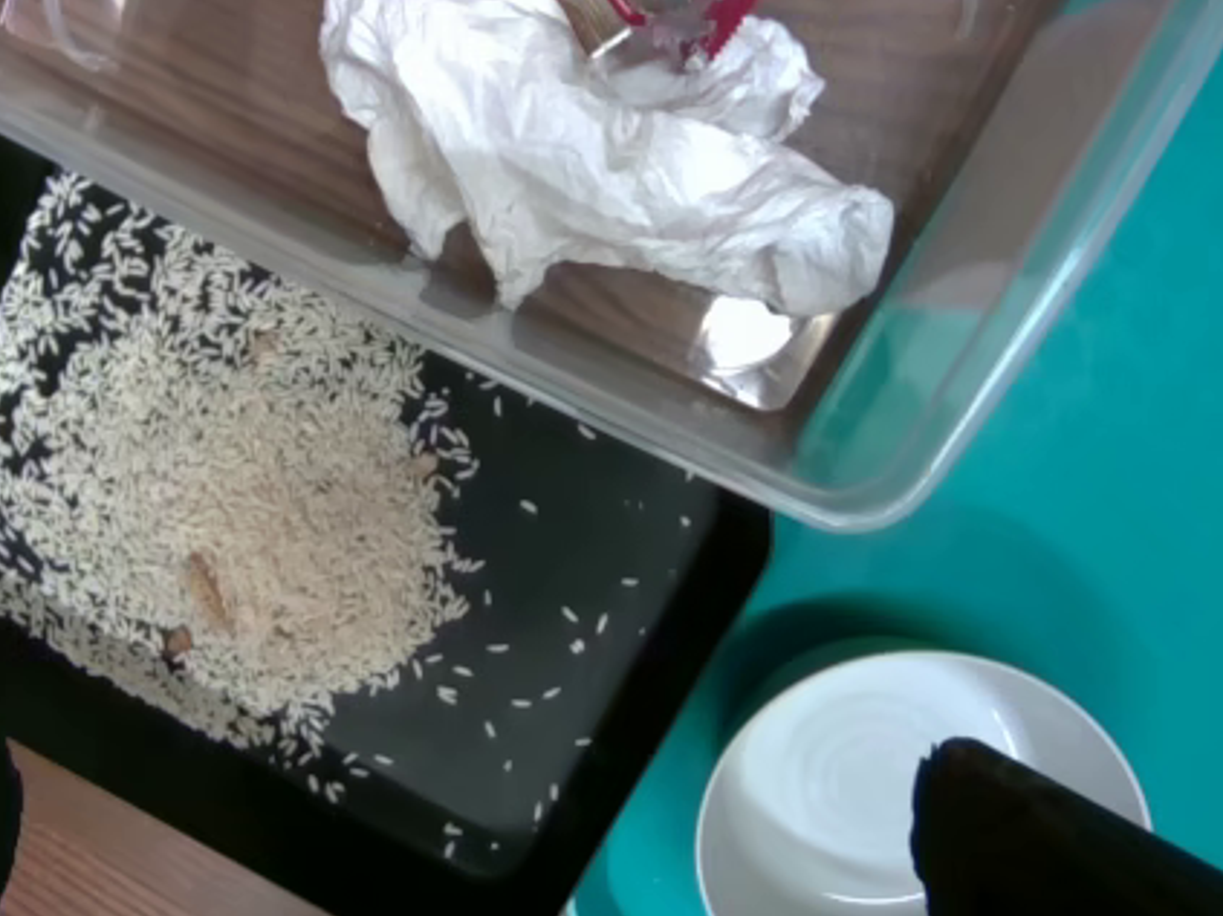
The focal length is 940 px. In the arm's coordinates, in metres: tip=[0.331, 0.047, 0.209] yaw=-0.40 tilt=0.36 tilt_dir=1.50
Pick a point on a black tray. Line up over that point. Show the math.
Black tray: at (472, 905)
Going straight down, the gripper lands at: (551, 471)
Offset right in the picture ≈ -0.024 m
Offset up in the picture ≈ -0.151 m
Picture right, in the arm's axes = (cos(yaw), sin(yaw)) = (cos(-0.40), sin(-0.40)) = (0.921, -0.389)
Picture up, in the arm's axes = (-sin(yaw), cos(yaw)) = (0.389, 0.921)
Move = offset right · picture right + offset up · picture up = -0.024 · (0.921, -0.389) + (-0.151) · (0.389, 0.921) = (-0.081, -0.130) m
Target = tip + move = (0.331, 0.047) + (-0.081, -0.130) = (0.250, -0.083) m
Distance to move = √((-0.081)² + (-0.130)²) = 0.153 m
Lined up to begin with (within 0.02 m)? 0.153 ≥ 0.02, so no
